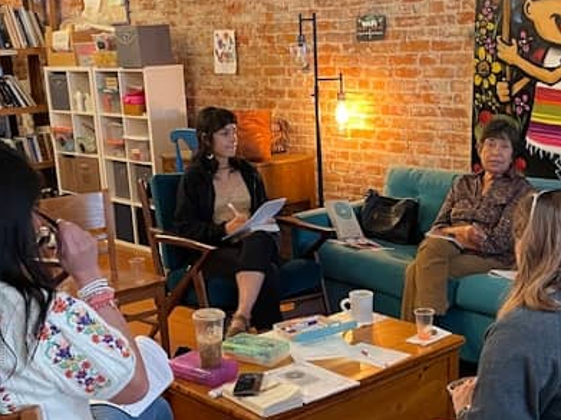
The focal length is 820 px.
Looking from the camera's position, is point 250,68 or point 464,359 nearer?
point 464,359

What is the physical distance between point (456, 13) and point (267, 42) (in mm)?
1600

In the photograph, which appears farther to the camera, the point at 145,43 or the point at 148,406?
the point at 145,43

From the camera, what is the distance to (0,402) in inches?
62.6

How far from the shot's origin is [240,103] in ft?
19.9

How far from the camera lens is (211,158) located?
14.2 feet

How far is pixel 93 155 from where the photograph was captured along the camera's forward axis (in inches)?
266

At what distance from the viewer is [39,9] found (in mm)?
7515

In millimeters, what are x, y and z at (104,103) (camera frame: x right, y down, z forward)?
(-1374, -825, 6569)

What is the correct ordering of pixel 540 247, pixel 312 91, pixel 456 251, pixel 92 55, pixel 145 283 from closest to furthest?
pixel 540 247
pixel 145 283
pixel 456 251
pixel 312 91
pixel 92 55

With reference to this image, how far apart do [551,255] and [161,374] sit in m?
0.98

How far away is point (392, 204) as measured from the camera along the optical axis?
14.9ft

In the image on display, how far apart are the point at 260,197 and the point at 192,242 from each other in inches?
20.7

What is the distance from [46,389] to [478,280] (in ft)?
8.12

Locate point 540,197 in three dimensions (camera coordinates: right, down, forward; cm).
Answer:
(57, -3, 175)

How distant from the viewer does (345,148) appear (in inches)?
212

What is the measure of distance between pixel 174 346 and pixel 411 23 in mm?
2315

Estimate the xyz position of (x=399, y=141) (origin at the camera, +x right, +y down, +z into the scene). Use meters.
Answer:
(0.74, -0.42, 5.02)

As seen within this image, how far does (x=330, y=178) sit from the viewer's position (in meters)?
5.56

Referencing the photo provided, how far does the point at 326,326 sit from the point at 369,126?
241cm

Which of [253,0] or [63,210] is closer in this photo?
[63,210]

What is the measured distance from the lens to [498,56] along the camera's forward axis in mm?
4409

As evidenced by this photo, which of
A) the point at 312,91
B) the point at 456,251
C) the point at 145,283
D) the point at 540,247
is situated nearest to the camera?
the point at 540,247
